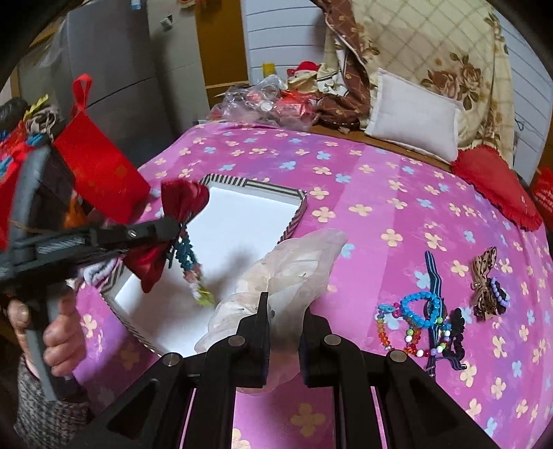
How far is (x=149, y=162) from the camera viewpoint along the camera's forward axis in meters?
0.572

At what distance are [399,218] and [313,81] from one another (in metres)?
0.779

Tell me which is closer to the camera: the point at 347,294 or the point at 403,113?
the point at 347,294

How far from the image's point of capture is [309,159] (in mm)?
516

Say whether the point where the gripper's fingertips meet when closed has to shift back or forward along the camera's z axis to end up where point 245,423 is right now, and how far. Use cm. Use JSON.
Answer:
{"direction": "forward", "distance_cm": 4.5}

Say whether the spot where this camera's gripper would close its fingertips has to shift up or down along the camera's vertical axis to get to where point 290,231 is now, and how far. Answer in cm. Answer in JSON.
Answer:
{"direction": "up", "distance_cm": 5.7}

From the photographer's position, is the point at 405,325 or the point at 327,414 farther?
the point at 405,325

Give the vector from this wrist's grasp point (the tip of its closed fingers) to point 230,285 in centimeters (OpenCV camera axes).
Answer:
(-6.9, 2.1, 16.1)

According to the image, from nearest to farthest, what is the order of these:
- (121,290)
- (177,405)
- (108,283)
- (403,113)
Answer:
(177,405)
(108,283)
(121,290)
(403,113)

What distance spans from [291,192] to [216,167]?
0.259 m

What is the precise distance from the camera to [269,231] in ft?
1.153

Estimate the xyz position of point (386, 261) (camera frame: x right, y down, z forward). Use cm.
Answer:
(17.0, 2.6, 30.3)

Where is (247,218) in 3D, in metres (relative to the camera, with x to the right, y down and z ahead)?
(-0.056, -0.047, 0.376)

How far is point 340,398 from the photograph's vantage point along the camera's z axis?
5.0 centimetres

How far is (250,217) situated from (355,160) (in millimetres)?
339

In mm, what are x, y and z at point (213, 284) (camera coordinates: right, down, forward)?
(-93, 56, 293)

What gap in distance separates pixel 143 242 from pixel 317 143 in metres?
0.580

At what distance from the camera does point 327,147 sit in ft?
1.834

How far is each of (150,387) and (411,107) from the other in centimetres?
100.6

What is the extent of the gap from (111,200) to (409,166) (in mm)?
741

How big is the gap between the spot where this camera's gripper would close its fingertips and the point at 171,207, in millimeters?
115

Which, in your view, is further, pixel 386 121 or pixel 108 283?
pixel 386 121

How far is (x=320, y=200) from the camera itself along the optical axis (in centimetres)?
40.3

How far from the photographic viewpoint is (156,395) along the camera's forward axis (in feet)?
0.151

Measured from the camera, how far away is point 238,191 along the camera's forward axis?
0.425 metres

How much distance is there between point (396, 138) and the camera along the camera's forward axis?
661 mm

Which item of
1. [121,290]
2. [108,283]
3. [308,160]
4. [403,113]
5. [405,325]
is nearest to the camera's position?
[405,325]
